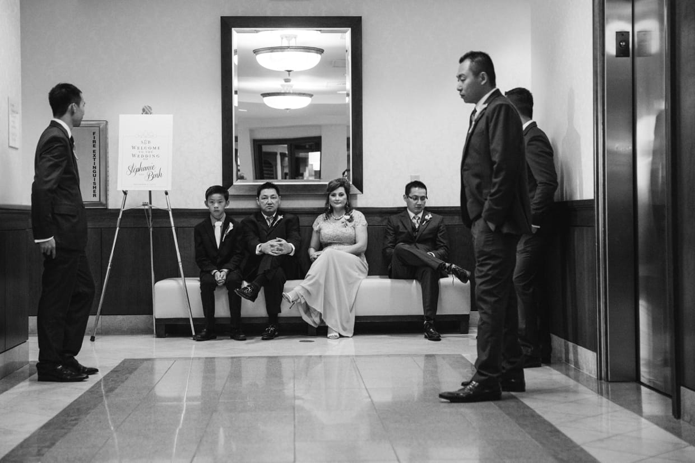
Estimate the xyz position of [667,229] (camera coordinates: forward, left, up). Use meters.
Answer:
(3.35, -1.39, 0.01)

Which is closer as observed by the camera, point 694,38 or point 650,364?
point 694,38

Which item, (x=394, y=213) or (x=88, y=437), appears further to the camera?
(x=394, y=213)

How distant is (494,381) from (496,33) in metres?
4.00

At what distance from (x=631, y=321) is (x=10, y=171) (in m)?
3.72

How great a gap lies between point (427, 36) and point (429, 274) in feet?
7.09

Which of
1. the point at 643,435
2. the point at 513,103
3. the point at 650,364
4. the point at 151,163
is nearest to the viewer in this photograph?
the point at 643,435

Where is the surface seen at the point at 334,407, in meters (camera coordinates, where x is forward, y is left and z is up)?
(3.57, 0.06, -0.82)

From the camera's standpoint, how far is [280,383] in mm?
4184

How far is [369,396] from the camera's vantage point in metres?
3.82

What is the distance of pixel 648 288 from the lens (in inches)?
159

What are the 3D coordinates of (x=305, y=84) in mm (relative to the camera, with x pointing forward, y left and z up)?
(6809, 375, 1305)

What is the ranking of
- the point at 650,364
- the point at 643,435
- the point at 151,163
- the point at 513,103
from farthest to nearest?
the point at 151,163 → the point at 513,103 → the point at 650,364 → the point at 643,435

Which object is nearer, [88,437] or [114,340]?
[88,437]

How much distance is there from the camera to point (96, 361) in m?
5.03

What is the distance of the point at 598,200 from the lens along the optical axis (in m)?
4.22

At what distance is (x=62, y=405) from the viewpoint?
368 centimetres

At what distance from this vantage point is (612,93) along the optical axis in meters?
4.19

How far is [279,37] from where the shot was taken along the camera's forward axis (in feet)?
22.1

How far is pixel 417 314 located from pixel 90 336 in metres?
2.68

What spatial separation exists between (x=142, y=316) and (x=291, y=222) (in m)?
1.52

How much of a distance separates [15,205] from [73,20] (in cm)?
260

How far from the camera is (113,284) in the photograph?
260 inches
